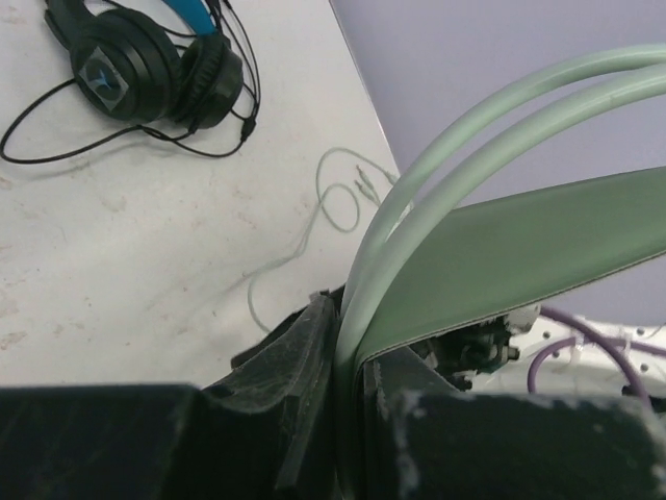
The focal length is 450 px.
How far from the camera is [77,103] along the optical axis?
461 mm

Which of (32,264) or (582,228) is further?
(32,264)

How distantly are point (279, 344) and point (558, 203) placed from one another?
7.6cm

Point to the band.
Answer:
(572, 234)

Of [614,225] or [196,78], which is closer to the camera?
[614,225]

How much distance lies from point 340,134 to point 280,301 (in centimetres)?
30.9

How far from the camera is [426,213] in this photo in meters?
0.10

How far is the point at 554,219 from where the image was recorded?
0.347ft

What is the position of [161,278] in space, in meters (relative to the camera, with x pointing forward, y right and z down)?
(0.485, -0.178, 0.030)

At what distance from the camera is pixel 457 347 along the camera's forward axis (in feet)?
1.31

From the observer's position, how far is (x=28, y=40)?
0.44m

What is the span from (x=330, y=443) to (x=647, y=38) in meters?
0.75

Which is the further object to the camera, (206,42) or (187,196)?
(187,196)

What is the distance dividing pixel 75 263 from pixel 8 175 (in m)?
0.09

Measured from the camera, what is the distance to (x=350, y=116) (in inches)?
30.31

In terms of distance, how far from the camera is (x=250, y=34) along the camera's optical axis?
0.64 meters

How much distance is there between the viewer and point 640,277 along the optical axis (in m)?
0.76

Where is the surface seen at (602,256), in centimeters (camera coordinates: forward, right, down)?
(9.6, 6.0, 0.2)
